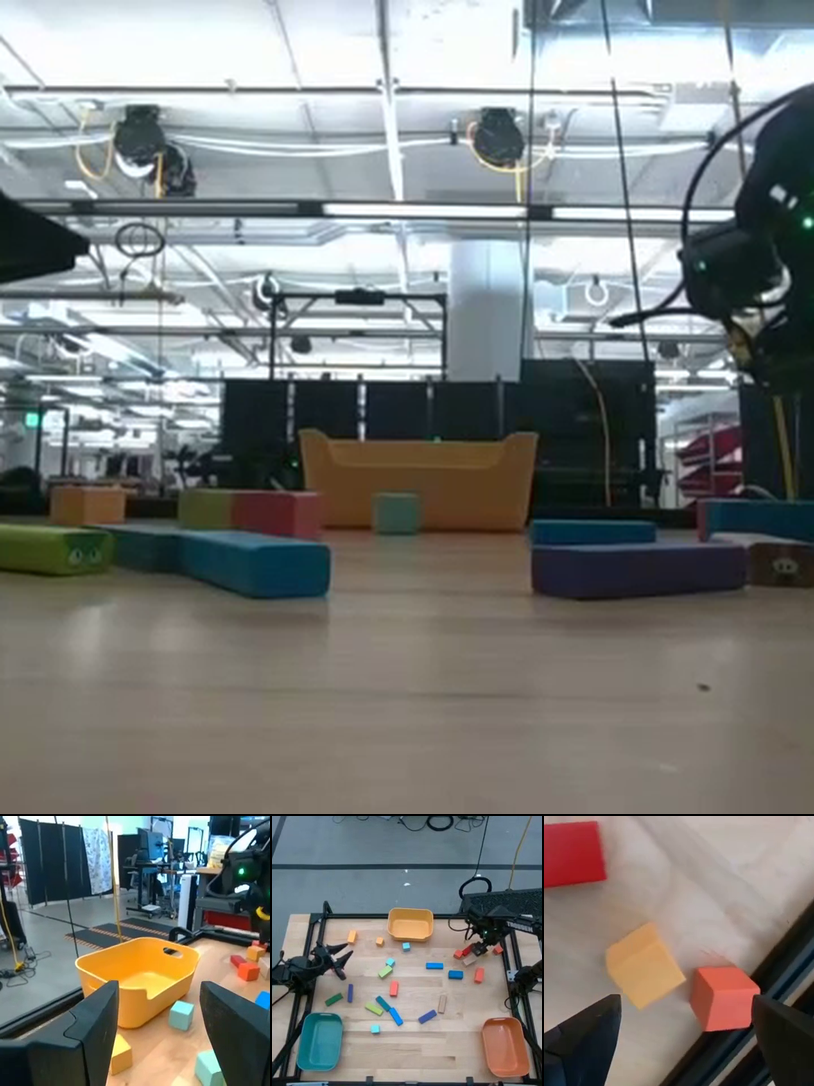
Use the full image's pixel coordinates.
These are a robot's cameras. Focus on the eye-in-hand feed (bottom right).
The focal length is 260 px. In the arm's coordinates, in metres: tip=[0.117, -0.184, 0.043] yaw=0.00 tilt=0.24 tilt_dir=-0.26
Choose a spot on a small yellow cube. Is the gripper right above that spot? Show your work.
Small yellow cube: pixel (643, 966)
Where the gripper would land: (670, 974)
Gap right in the image ≈ -0.014 m
Gap up in the image ≈ 0.006 m
Image right, in the arm's axes = (cos(yaw), sin(yaw)) = (cos(0.00), sin(0.00)) = (1.000, 0.000)
Image up, in the arm's axes = (-sin(yaw), cos(yaw)) = (0.000, 1.000)
Move = gap right × image right + gap up × image up = -0.014 × (1.000, 0.000) + 0.006 × (0.000, 1.000) = (-0.014, 0.006) m
Goal = tip + move = (0.117, -0.184) + (-0.014, 0.006) = (0.103, -0.178) m
Length of the move = √((-0.014)² + 0.006²) = 0.015 m
Lined up (within 0.02 m)? 0.015 < 0.02, so yes
